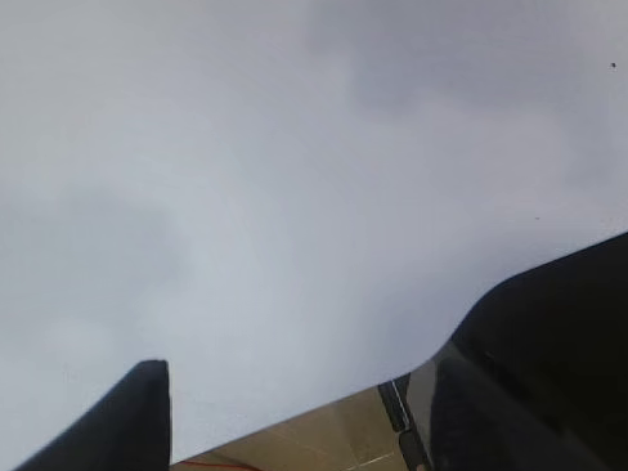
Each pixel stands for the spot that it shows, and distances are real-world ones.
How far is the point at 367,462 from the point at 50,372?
86.5cm

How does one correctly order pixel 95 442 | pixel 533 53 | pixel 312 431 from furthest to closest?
1. pixel 312 431
2. pixel 533 53
3. pixel 95 442

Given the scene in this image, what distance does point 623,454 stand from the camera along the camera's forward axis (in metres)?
0.295

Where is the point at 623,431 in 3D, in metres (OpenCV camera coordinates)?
(0.139, 0.089, 0.294)

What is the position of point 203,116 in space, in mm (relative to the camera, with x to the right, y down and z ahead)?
(-50, -54, 284)

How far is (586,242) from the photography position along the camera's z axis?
0.938 ft

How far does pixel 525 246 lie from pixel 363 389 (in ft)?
0.338

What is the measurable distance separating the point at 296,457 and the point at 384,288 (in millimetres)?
863

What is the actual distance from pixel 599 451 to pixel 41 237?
27.3cm

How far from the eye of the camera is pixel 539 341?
0.290 metres

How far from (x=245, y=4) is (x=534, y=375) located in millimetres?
210

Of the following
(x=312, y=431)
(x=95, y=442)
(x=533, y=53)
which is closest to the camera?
(x=95, y=442)

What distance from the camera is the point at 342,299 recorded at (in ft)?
0.953

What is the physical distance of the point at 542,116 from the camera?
28.1cm

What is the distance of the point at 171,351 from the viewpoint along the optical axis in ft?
0.964

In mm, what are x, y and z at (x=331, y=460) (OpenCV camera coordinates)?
(29, 380, 1074)

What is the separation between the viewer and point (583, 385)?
292 millimetres

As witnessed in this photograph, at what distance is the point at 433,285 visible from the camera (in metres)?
0.289

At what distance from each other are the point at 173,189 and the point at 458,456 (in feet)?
0.693

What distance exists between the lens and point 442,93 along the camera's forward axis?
0.921 feet

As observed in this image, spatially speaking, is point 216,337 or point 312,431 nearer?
point 216,337

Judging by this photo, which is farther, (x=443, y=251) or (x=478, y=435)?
(x=443, y=251)
